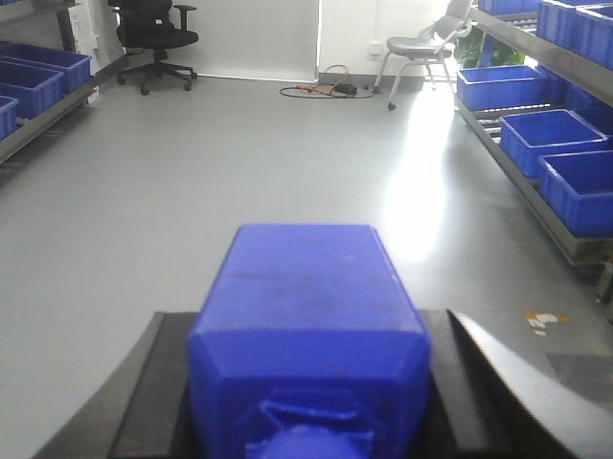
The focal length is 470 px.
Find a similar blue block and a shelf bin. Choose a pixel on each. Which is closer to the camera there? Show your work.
Similar blue block: pixel (309, 341), depth ≈ 7.6 cm
Shelf bin: pixel (578, 179), depth ≈ 189.2 cm
Compare the depths: 7.6 < 189.2
Closer to the camera: similar blue block
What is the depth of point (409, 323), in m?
0.08
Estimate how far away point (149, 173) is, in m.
2.41
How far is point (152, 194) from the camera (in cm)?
222.0
